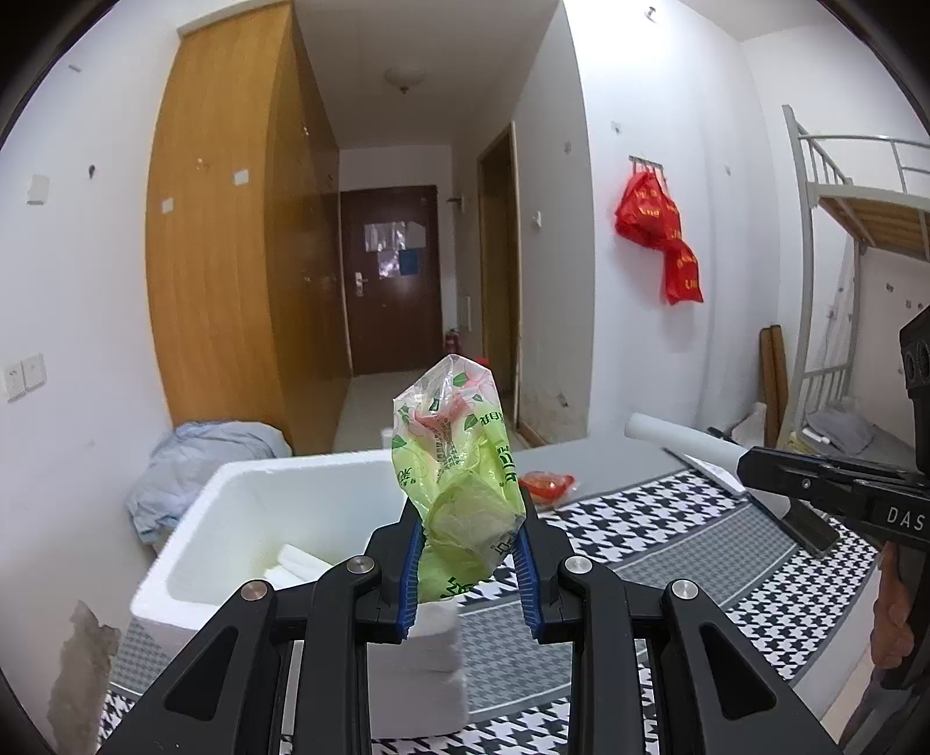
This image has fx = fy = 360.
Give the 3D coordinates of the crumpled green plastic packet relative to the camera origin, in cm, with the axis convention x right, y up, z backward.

(-0.2, -1.8, -10.5)

